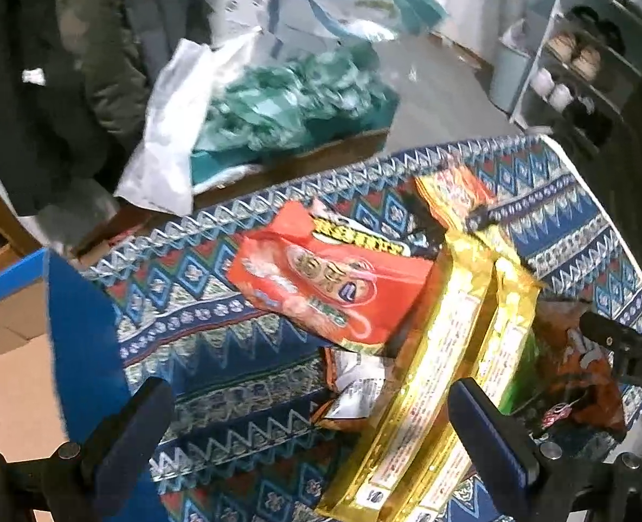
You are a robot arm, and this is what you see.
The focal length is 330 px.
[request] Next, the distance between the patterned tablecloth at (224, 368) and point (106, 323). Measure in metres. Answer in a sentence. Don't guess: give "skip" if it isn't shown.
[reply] Taking depth into account, the patterned tablecloth at (224, 368) and point (106, 323) are 0.12 m apart.
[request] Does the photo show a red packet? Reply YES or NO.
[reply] YES.
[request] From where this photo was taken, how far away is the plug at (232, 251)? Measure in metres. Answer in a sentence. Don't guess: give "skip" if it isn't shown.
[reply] skip
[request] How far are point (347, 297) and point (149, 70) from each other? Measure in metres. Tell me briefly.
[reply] Straight-line distance, point (347, 297) to point (149, 70): 0.41 m.
